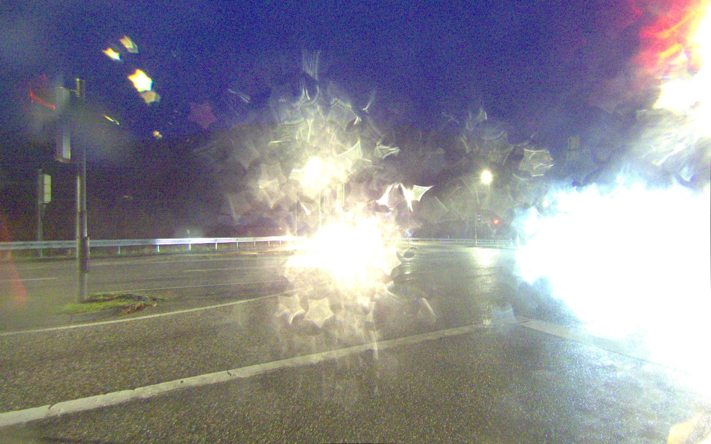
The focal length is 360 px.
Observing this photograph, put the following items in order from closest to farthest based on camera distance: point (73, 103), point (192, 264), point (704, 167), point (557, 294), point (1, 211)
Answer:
1. point (73, 103)
2. point (557, 294)
3. point (192, 264)
4. point (704, 167)
5. point (1, 211)

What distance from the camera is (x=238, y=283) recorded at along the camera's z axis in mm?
8406

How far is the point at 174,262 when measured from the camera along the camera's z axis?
12149 millimetres

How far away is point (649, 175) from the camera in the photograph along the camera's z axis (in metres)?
16.8

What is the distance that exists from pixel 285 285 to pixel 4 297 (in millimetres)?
4763

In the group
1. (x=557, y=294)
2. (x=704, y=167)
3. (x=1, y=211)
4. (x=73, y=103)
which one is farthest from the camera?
(x=1, y=211)

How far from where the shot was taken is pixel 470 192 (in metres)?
34.7

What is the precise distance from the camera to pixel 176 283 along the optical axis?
859 centimetres

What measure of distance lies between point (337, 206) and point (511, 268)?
9.50m

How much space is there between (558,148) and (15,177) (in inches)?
2487

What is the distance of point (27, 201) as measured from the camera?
817 inches

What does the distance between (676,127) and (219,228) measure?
32177mm

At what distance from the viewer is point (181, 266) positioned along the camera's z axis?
11412 millimetres

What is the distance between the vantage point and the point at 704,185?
51.4 feet

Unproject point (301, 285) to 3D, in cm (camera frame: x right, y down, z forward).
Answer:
(-130, 134, 838)

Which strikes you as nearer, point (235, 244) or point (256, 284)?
point (256, 284)

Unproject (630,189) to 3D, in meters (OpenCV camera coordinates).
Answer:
(12.99, -1.61, 17.42)

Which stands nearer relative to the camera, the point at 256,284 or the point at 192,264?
the point at 256,284

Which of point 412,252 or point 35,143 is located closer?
point 35,143

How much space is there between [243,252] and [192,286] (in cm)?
779

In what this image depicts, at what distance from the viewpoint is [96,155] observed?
6271mm

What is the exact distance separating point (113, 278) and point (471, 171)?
31.2 metres

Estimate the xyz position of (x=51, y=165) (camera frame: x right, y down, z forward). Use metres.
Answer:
(-5.02, -0.93, 5.97)
